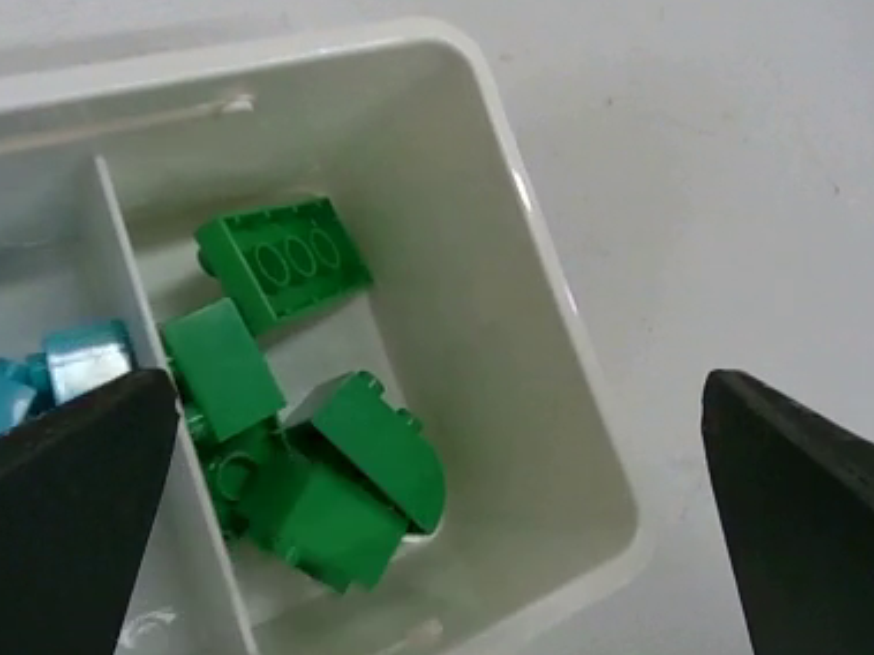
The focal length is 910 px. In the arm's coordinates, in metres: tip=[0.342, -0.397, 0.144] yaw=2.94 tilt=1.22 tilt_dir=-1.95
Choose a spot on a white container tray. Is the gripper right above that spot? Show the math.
White container tray: at (5, 211)
Where the gripper would land: (292, 457)
Offset right in the image ≈ -0.076 m
Offset up in the image ≈ 0.053 m
Image right, in the arm's axes = (cos(yaw), sin(yaw)) = (cos(2.94), sin(2.94)) = (-0.980, 0.200)
Image up, in the arm's axes = (-sin(yaw), cos(yaw)) = (-0.200, -0.980)
Move = offset right × image right + offset up × image up = -0.076 × (-0.980, 0.200) + 0.053 × (-0.200, -0.980) = (0.064, -0.067) m
New position = tip + move = (0.342, -0.397) + (0.064, -0.067) = (0.406, -0.464) m
Distance to move = √(0.064² + (-0.067)²) = 0.093 m
Lined up (within 0.02 m)? 0.093 ≥ 0.02, so no
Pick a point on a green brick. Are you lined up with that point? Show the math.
Green brick: at (282, 261)
Where the gripper would land: (292, 457)
Offset right in the image ≈ -0.007 m
Offset up in the image ≈ 0.053 m
Image right, in the arm's axes = (cos(yaw), sin(yaw)) = (cos(2.94), sin(2.94)) = (-0.980, 0.200)
Image up, in the arm's axes = (-sin(yaw), cos(yaw)) = (-0.200, -0.980)
Move = offset right × image right + offset up × image up = -0.007 × (-0.980, 0.200) + 0.053 × (-0.200, -0.980) = (-0.004, -0.053) m
New position = tip + move = (0.342, -0.397) + (-0.004, -0.053) = (0.338, -0.450) m
Distance to move = √((-0.004)² + (-0.053)²) = 0.053 m
Lined up (within 0.02 m)? 0.053 ≥ 0.02, so no
